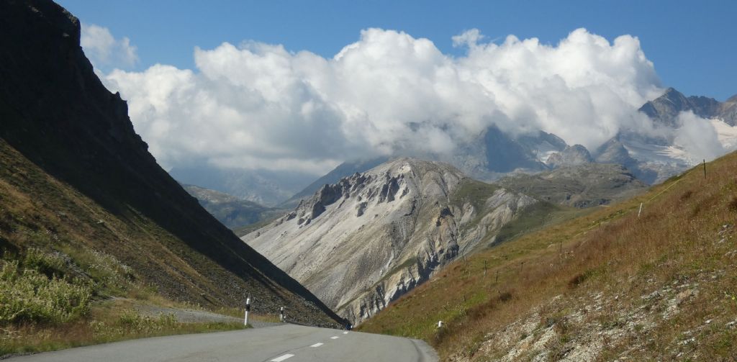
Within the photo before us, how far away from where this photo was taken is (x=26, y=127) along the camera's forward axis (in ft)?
238

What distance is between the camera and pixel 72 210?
58.2m

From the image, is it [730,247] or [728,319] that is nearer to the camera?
[728,319]

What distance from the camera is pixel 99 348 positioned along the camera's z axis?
12.8 metres

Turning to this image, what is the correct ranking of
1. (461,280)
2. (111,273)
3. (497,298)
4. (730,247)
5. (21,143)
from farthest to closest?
(21,143) → (461,280) → (111,273) → (497,298) → (730,247)

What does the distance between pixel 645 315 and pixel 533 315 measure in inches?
238

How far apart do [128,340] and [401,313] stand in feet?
110

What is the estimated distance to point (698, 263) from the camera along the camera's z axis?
13.1 meters

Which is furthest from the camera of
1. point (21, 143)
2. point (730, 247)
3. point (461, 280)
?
point (21, 143)

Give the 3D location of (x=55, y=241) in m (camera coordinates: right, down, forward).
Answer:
(-21.76, 4.21, 35.31)

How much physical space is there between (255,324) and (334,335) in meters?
5.81

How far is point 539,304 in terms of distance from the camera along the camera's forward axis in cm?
1861

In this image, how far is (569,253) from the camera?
30656 mm

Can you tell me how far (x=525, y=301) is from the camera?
2108 centimetres

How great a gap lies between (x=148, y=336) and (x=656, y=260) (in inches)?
634

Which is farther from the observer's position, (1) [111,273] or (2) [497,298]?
(1) [111,273]

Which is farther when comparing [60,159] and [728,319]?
[60,159]

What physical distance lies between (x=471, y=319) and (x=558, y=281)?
4.78m

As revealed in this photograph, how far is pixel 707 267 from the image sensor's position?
12547 millimetres

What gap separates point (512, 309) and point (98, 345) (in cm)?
1495

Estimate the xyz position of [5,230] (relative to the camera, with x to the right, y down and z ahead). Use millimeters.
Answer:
(-19911, 2723, 27828)

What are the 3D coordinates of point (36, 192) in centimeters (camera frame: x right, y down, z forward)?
(-3690, 128, 5638)

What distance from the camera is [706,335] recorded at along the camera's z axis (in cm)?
880
